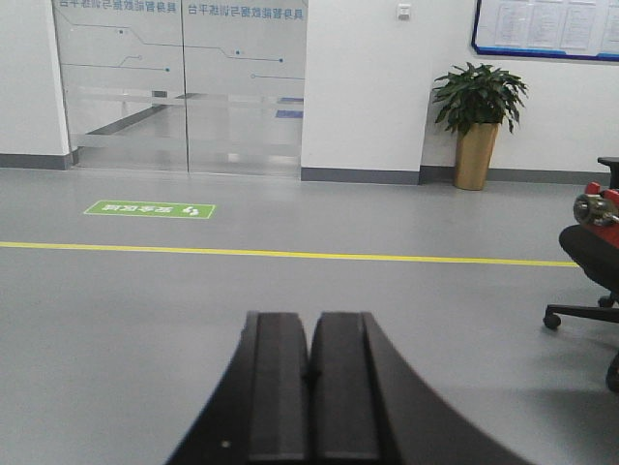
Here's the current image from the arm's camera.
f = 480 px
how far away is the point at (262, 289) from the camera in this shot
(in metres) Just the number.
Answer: 2.075
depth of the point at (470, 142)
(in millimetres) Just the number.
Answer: 3680
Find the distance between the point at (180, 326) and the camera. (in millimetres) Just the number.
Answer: 1774
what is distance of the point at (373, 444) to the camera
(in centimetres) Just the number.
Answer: 8.5
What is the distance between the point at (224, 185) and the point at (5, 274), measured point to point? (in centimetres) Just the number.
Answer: 168.4
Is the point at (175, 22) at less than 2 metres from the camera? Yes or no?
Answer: no
